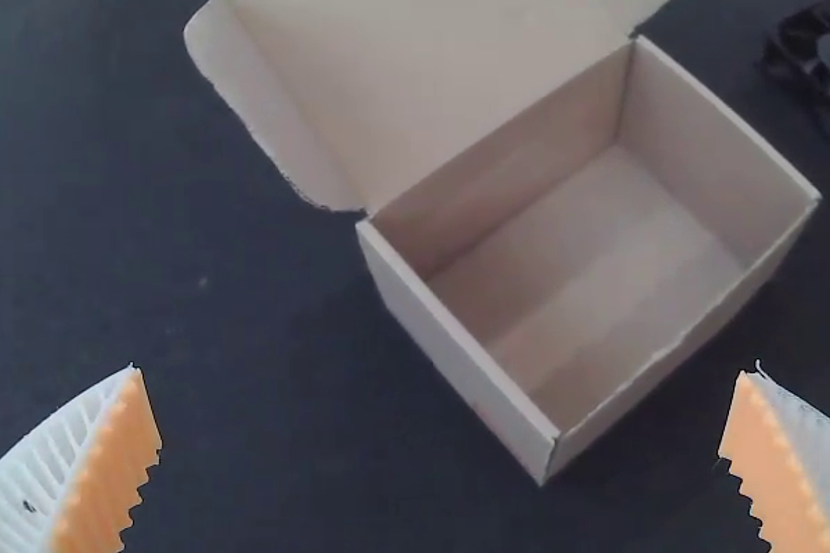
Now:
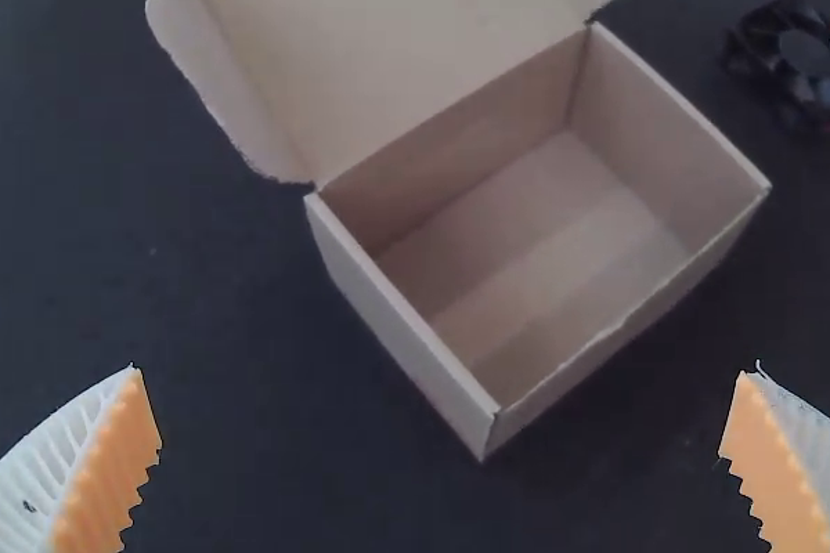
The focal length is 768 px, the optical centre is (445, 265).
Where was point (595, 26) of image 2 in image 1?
[639, 40]
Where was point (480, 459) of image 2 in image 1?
[540, 484]
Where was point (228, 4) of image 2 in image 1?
[268, 32]
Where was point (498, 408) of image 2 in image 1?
[558, 433]
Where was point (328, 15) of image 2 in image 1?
[370, 40]
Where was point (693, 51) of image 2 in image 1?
[738, 61]
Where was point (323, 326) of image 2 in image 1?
[378, 355]
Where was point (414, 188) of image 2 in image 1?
[466, 212]
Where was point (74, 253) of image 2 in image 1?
[121, 287]
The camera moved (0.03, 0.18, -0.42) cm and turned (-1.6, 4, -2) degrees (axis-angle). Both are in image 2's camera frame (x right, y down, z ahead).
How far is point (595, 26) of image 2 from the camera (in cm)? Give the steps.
Same point in image 1: (639, 40)
Lens distortion: too large to triangulate
Estimated depth ≈ 36.9 cm
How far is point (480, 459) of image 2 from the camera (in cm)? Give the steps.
Same point in image 1: (540, 484)
Lens distortion: too large to triangulate
Estimated depth ≈ 35.7 cm
